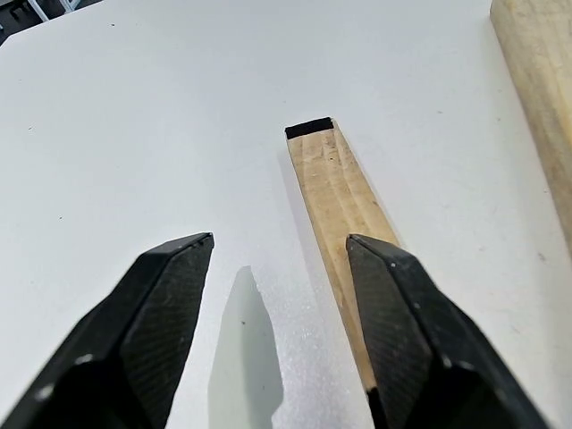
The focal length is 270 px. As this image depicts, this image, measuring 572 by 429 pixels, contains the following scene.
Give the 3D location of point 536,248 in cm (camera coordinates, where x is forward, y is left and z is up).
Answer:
(10.4, -9.7, -0.8)

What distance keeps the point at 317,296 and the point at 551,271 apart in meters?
0.087

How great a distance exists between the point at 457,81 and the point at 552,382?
5.56 inches

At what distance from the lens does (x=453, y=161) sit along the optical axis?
0.417 feet

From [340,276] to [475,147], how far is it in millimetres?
94

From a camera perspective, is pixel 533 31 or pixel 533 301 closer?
pixel 533 301

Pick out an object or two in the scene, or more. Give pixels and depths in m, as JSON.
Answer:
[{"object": "short loose crossbar", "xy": [332, 193], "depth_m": 0.118}]

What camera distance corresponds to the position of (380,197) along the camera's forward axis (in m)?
0.125

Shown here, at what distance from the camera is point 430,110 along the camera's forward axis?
0.456 feet

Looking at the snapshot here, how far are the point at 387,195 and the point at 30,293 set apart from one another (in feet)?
0.586

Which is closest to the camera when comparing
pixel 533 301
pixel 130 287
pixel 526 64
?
pixel 130 287

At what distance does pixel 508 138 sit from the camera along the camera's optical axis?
128 millimetres

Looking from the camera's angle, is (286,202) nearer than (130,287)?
No

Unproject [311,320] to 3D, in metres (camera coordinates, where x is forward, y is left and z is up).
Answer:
(0.106, -0.010, -0.036)

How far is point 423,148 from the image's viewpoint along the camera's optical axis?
131 millimetres

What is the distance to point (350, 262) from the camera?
3.62 inches

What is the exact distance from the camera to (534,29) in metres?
0.135

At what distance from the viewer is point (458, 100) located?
13.9 cm
